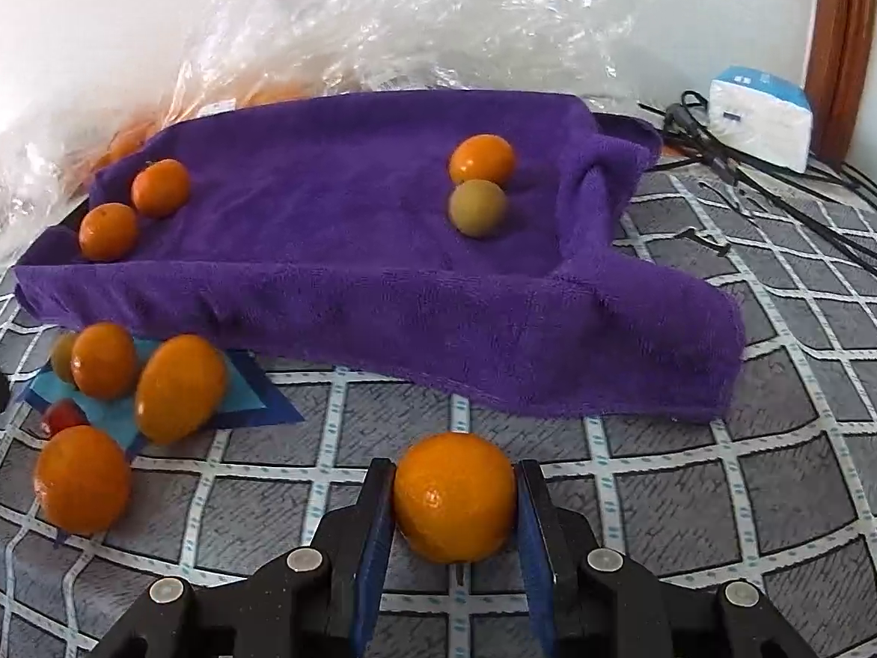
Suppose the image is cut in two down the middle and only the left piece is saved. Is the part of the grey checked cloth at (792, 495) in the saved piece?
no
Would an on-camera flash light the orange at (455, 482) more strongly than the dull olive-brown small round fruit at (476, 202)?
yes
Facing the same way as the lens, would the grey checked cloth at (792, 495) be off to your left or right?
right
